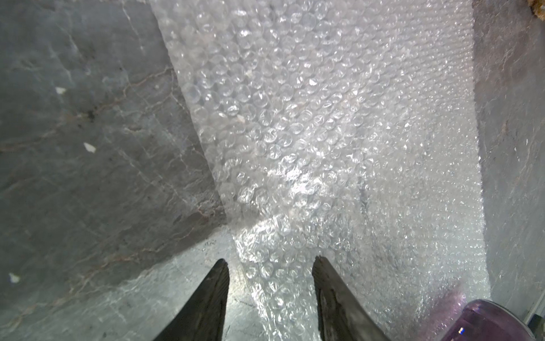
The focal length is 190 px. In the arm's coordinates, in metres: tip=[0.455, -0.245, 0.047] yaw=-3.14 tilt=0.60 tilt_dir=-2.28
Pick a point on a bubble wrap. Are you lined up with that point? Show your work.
Bubble wrap: pixel (328, 91)
Going straight down, the gripper lands at: (254, 249)
Offset right in the image ≈ 0.051 m
Offset up in the image ≈ 0.095 m
Image right, in the arm's axes = (cos(yaw), sin(yaw)) = (cos(-3.14), sin(-3.14)) = (-1.000, -0.002)
Image up, in the arm's axes = (-sin(yaw), cos(yaw)) = (0.002, -1.000)
Move = offset right × image right + offset up × image up = 0.051 × (-1.000, -0.002) + 0.095 × (0.002, -1.000) = (-0.051, -0.095) m
Target = tip + move = (0.455, -0.245) + (-0.051, -0.095) = (0.404, -0.340) m
Distance to move = √((-0.051)² + (-0.095)²) = 0.108 m
Lined up (within 0.02 m)? 0.108 ≥ 0.02, so no
